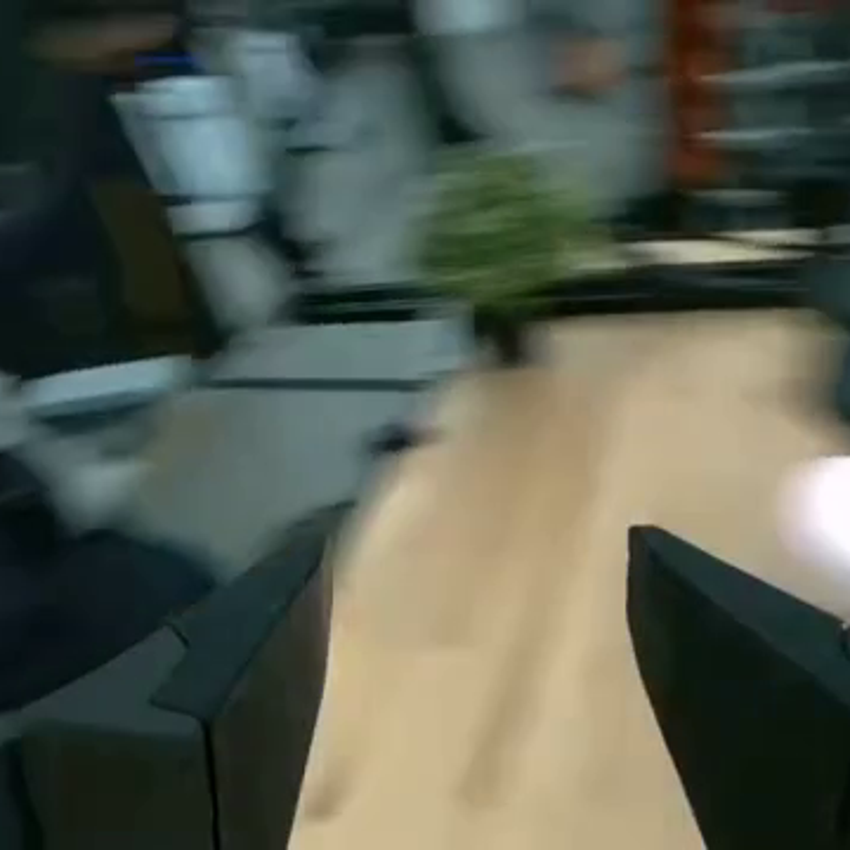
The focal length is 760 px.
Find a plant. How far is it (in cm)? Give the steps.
Pixel: (506, 234)
Opposite edges: (436, 179), (548, 281)
Span in the image = √((548 − 436)² + (281 − 179)²) = 151 px
Real span ≈ 13.8 cm
Distance = focal length × real span ÷ span in the image = 760 × 13.8 ÷ 151 = 69.5 cm
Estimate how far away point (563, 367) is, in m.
0.768
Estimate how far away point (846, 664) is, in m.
0.066
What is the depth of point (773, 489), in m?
0.562
